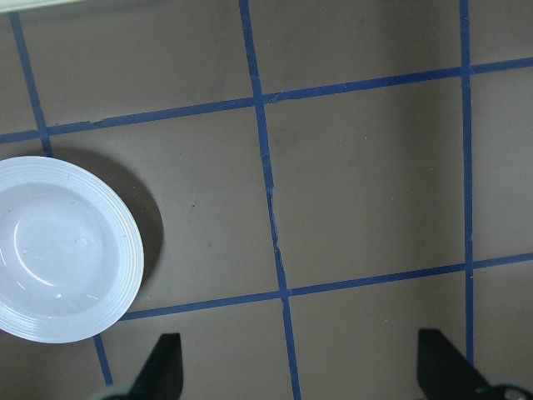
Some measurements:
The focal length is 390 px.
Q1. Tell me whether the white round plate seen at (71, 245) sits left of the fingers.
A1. yes

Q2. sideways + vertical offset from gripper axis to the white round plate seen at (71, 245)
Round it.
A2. 25 centimetres left, 3 centimetres down

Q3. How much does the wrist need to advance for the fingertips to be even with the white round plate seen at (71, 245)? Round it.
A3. 30 centimetres

